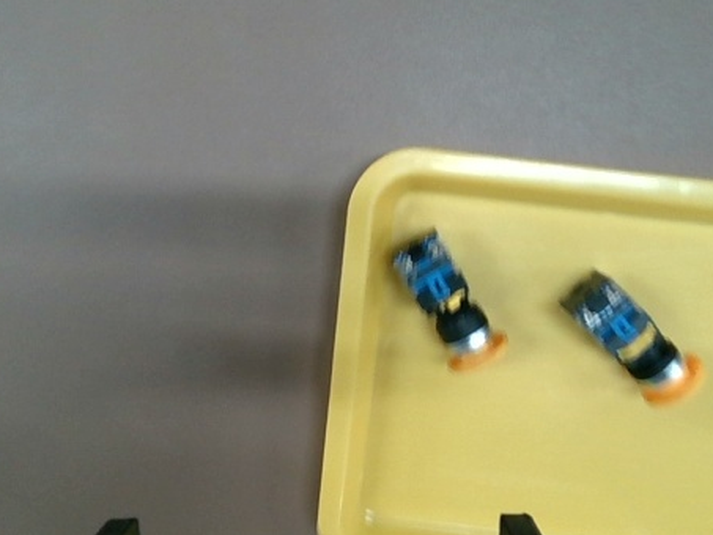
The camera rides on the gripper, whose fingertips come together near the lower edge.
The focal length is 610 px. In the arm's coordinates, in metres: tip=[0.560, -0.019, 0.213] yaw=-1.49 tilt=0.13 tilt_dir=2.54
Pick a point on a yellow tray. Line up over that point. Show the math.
Yellow tray: at (709, 505)
Where the gripper would land: (365, 336)
Offset right in the picture ~ 0.216 m
Offset up in the picture ~ -0.118 m
Picture right, in the arm's axes = (cos(yaw), sin(yaw)) = (cos(-1.49), sin(-1.49)) = (0.081, -0.997)
Picture up, in the arm's axes = (-sin(yaw), cos(yaw)) = (0.997, 0.081)
Move = offset right * picture right + offset up * picture up = 0.216 * (0.081, -0.997) + (-0.118) * (0.997, 0.081) = (-0.100, -0.225) m
Goal = tip + move = (0.560, -0.019) + (-0.100, -0.225) = (0.460, -0.244) m
Distance to move = sqrt((-0.100)**2 + (-0.225)**2) = 0.246 m
Lined up before moving (within 0.02 m)? 0.246 >= 0.02, so no
